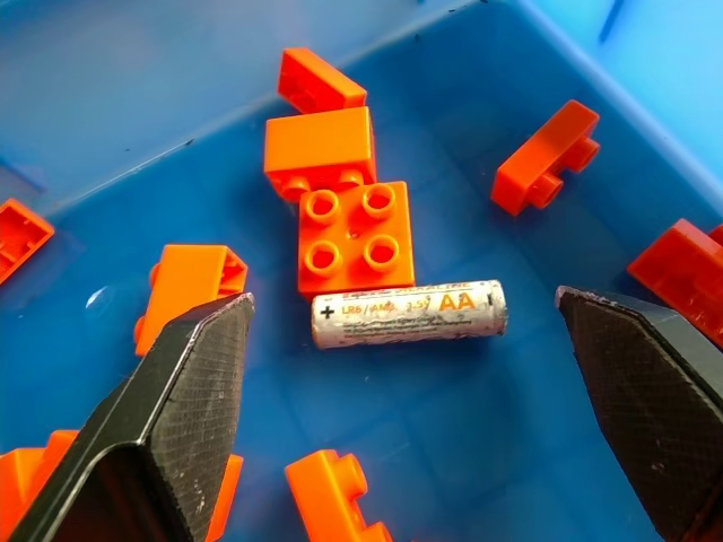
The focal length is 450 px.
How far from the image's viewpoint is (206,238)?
13.8 centimetres

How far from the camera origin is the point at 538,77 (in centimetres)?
14.0

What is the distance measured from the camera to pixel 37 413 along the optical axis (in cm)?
12.5

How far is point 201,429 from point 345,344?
1.85 inches

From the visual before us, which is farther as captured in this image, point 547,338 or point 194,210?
point 194,210

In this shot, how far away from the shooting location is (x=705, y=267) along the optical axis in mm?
99

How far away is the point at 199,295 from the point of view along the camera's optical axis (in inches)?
4.47

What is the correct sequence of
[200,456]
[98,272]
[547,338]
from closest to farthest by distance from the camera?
1. [200,456]
2. [547,338]
3. [98,272]

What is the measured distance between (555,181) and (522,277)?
2.7 cm

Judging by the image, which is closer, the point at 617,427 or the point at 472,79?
the point at 617,427

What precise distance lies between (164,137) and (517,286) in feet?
0.422

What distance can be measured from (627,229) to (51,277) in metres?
0.172

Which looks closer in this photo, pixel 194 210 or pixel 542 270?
pixel 542 270

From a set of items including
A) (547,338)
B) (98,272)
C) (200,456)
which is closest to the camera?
(200,456)

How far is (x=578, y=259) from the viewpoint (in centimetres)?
11.7

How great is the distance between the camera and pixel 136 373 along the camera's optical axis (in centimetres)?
6.6

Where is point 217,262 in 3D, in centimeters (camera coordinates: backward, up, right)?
(-11.6, 0.2, -3.6)

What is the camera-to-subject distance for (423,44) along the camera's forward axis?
15.3 cm

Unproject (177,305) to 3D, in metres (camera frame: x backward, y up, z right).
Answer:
(-0.113, -0.009, -0.045)

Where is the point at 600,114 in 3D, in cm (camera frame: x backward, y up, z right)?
(-13.0, 4.6, 7.2)

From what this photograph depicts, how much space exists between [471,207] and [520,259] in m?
0.020

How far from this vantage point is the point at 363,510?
10.4 centimetres
